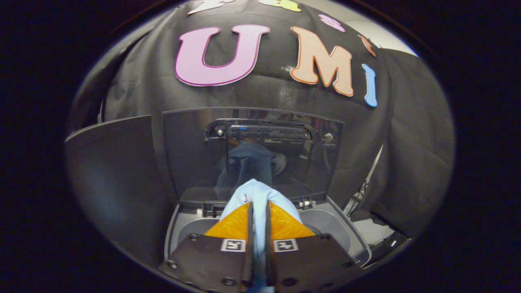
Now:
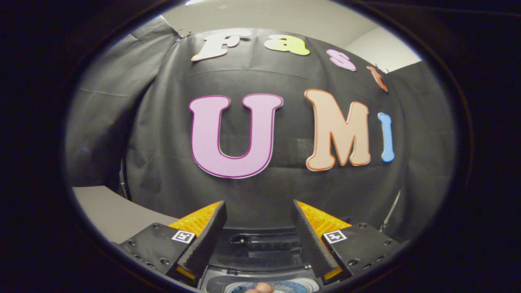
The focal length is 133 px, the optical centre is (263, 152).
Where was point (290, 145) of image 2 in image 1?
[273, 60]
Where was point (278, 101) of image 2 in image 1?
[265, 29]
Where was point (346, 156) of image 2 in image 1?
[329, 80]
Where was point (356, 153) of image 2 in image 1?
[339, 82]
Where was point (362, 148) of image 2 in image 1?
[344, 81]
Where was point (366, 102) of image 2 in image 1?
[350, 51]
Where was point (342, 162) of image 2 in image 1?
[326, 84]
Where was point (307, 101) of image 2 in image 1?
[293, 33]
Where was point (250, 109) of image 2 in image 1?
[238, 33]
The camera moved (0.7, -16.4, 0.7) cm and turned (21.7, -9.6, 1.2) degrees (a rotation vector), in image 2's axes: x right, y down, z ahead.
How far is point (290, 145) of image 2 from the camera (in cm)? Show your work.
Match in image 1: (273, 60)
Lens distortion: too large to triangulate
Depth by eye ≈ 39.2 cm
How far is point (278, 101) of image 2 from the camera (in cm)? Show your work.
Match in image 1: (265, 29)
Lens distortion: too large to triangulate
Depth by eye ≈ 38.6 cm
